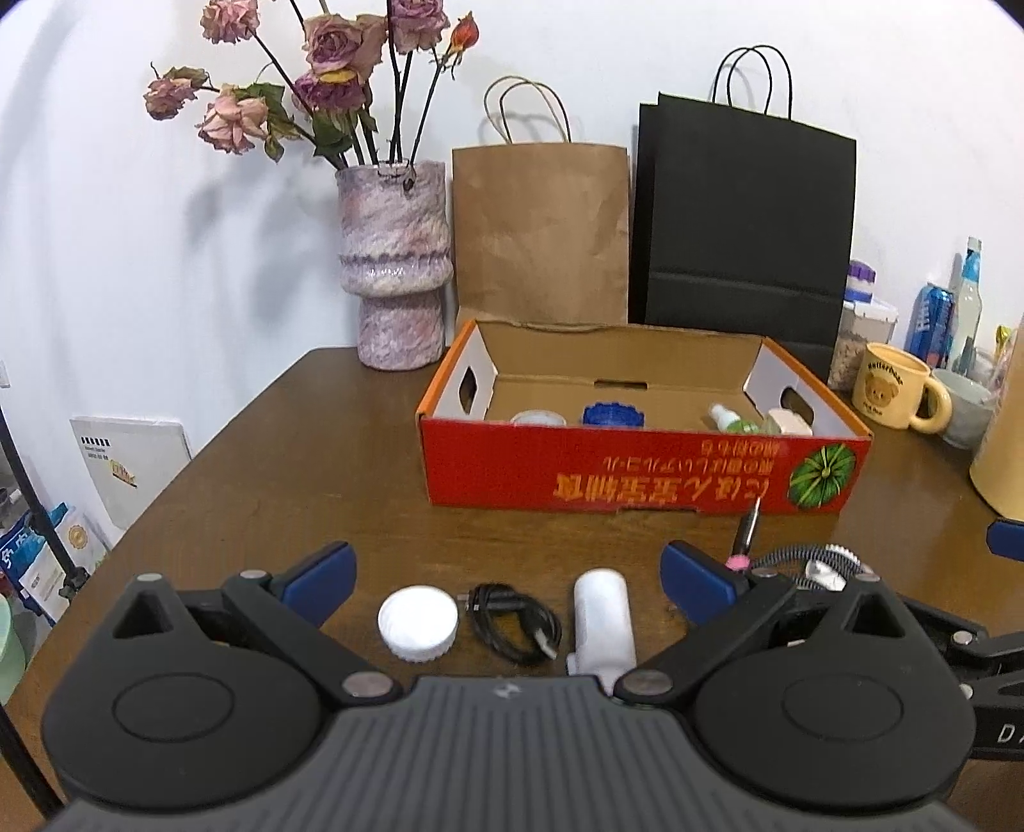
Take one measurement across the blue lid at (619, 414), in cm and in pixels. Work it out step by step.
True span ≈ 5.5 cm
Opposite edges: (583, 413), (643, 415)
Span in pixels = sqrt((643 - 583)^2 + (415 - 413)^2) = 60 px
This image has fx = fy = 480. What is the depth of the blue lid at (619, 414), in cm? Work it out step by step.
Depth = focal length * true span / span in pixels = 480 * 5.5 / 60 = 44.0 cm
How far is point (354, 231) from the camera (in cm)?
47.0
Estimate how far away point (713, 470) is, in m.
0.301
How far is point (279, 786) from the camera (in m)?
0.036
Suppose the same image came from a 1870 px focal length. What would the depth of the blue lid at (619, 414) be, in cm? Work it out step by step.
Depth = focal length * true span / span in pixels = 1870 * 5.5 / 60 = 171.4 cm
